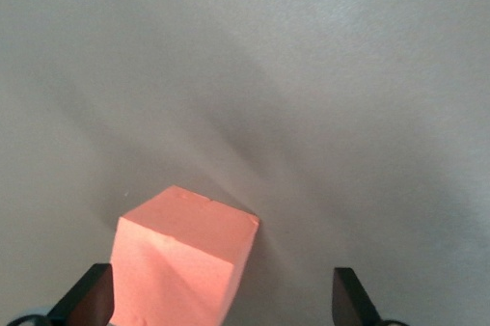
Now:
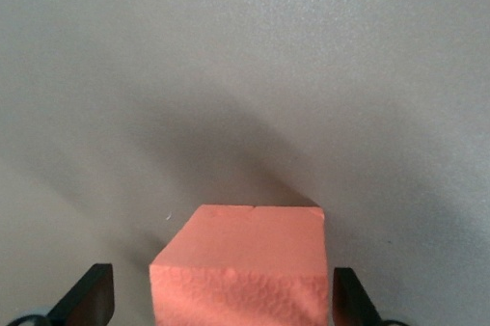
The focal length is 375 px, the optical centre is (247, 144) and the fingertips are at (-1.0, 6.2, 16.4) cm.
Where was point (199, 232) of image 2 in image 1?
[163, 205]
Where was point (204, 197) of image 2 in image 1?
[175, 180]
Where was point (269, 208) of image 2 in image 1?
[221, 205]
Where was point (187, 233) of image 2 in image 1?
[154, 203]
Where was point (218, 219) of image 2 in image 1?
[180, 200]
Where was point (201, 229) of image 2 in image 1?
[165, 203]
